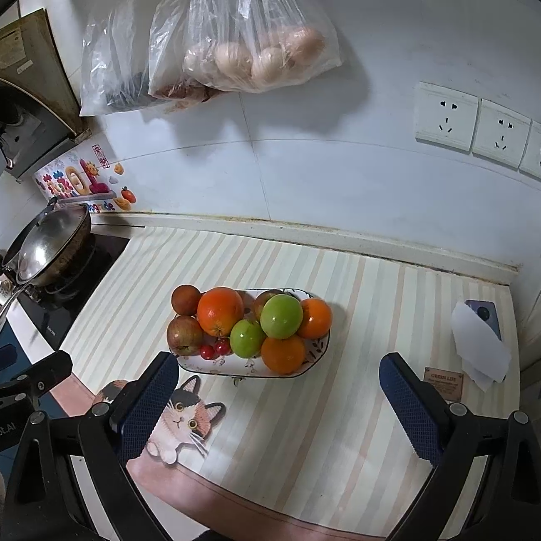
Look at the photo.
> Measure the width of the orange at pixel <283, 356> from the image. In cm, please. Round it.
6 centimeters wide.
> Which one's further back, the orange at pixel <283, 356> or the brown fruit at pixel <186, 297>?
The more distant is the brown fruit.
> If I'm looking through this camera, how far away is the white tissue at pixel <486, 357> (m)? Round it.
I'd say 0.29 meters.
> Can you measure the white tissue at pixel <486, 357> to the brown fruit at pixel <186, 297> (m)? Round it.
Roughly 0.50 meters in a straight line.
